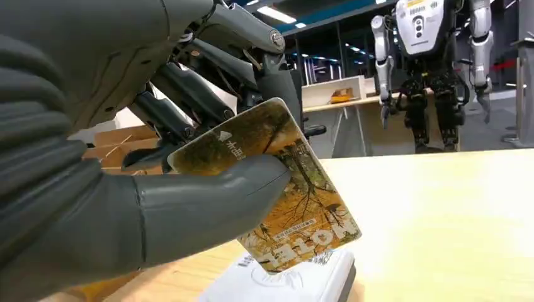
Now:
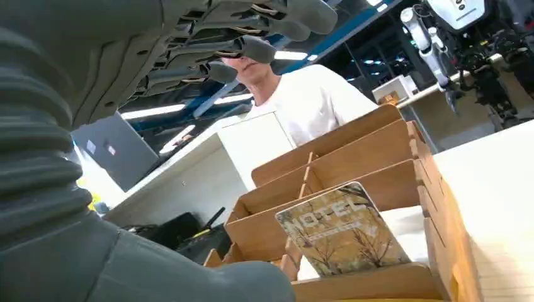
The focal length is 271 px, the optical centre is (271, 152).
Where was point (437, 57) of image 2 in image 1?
[388, 72]
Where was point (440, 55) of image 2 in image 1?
[390, 71]
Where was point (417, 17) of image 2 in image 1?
[385, 28]
